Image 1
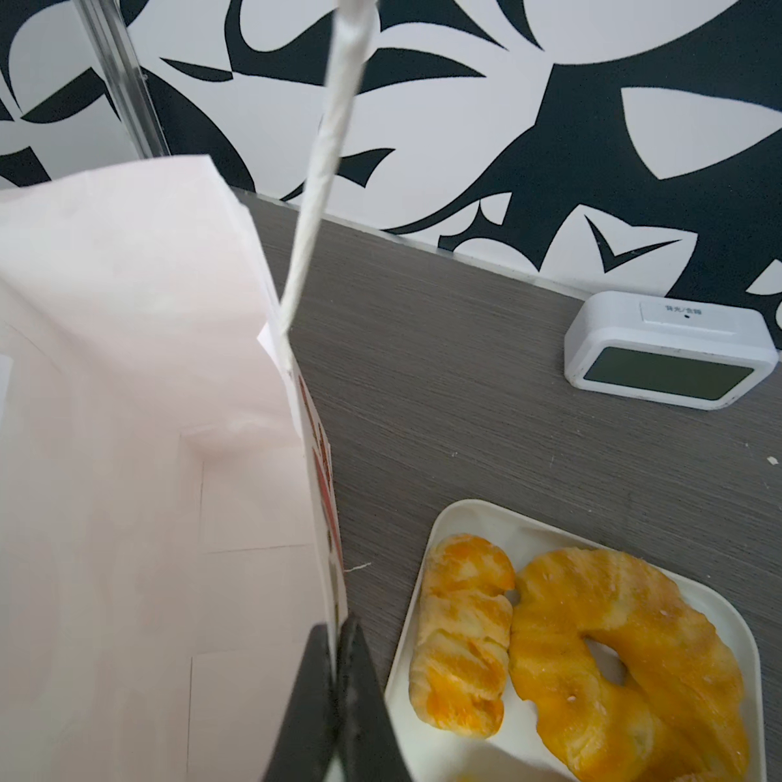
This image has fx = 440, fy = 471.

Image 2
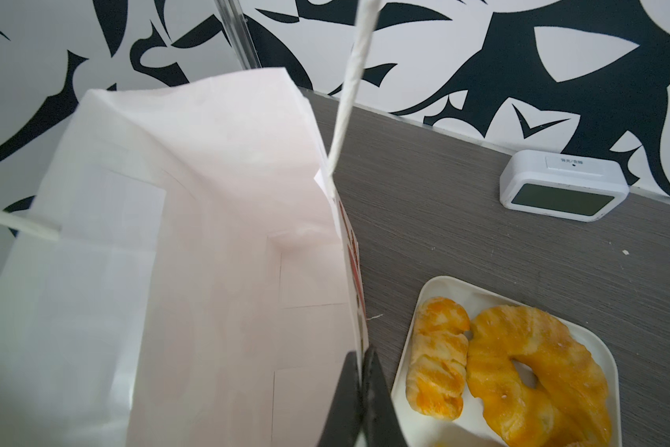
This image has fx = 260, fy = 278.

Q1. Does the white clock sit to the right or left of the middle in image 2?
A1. right

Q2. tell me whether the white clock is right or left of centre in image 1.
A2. right

